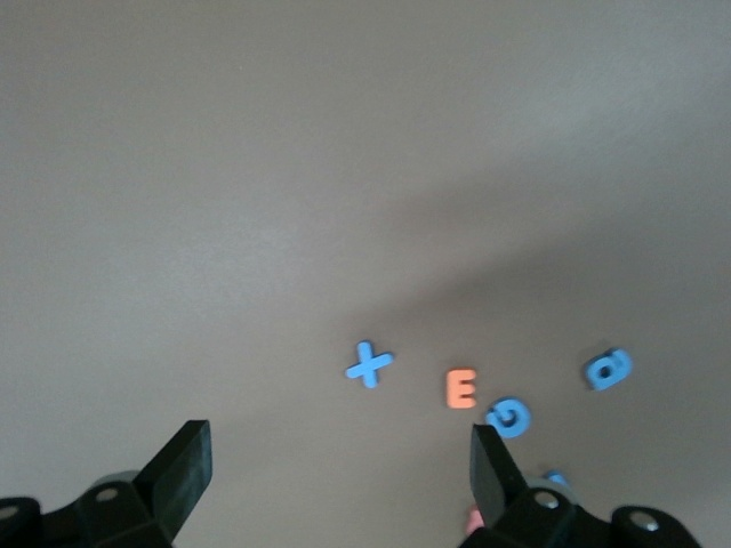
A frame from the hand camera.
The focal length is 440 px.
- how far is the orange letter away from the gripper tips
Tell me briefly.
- About 212 mm straight-line.
